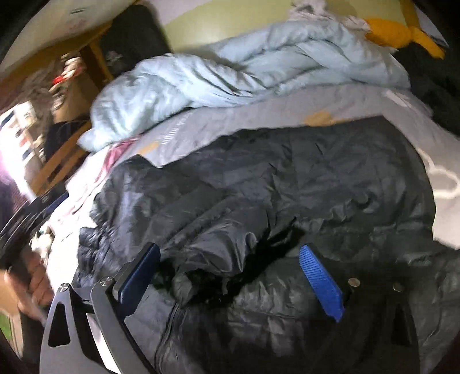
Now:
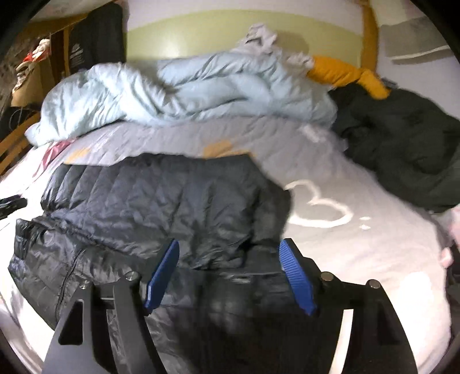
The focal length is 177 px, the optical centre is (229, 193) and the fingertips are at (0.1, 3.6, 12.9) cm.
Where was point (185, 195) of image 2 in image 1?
[318, 167]
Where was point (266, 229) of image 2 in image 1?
[425, 200]
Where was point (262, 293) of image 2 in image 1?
[439, 274]
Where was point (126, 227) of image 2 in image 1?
[238, 212]
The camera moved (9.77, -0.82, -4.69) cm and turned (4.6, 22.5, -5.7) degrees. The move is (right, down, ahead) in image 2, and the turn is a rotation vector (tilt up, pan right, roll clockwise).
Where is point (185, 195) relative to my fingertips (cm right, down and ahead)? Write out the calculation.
Match in image 1: (318, 167)
Lens distortion: too large to triangulate
Depth ≈ 24.5 cm
Right of the camera = (x - centre x) × depth / focal length = (185 - 229) × 24.5 / 177 = -6.1 cm
Down from the camera = (y - centre y) × depth / focal length = (195 - 193) × 24.5 / 177 = 0.3 cm
Offset = (right, down, depth) - fingertips = (-6.1, 0.3, 24.5) - (0.1, 3.6, 12.9) = (-6.2, -3.3, 11.6) cm
Between the fingers? no
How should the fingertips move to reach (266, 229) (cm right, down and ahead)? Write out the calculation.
Match in image 1: (425, 200)
Lens distortion: too large to triangulate
Depth ≈ 20.0 cm
Right of the camera = (x - centre x) × depth / focal length = (266 - 229) × 20.0 / 177 = 4.2 cm
Down from the camera = (y - centre y) × depth / focal length = (229 - 193) × 20.0 / 177 = 4.1 cm
Offset = (right, down, depth) - fingertips = (4.2, 4.1, 20.0) - (0.1, 3.6, 12.9) = (4.1, 0.5, 7.1) cm
Between the fingers? no
